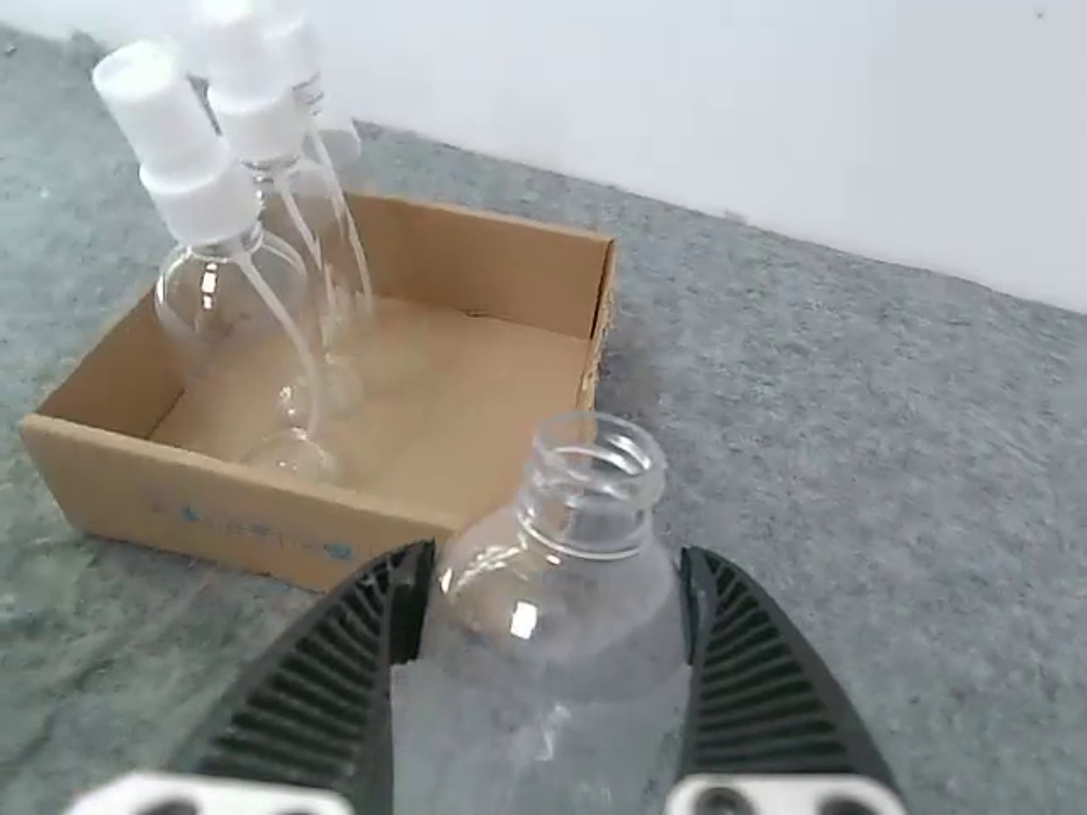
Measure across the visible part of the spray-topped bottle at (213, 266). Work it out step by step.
Real span ≈ 4.0 cm
Endpoints: (157, 282), (289, 246)
Span in the image = √((289 - 157)² + (282 - 246)²) = 137 px
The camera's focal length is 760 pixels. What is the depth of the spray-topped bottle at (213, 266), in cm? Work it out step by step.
Distance = focal length · real span / span in the image = 760 · 4.0 / 137 = 22.2 cm
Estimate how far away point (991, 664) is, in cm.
29.1
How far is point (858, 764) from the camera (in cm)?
8.0
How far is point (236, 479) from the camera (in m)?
0.234
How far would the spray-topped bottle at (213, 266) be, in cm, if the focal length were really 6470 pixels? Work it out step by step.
Distance = focal length · real span / span in the image = 6470 · 4.0 / 137 = 188.9 cm
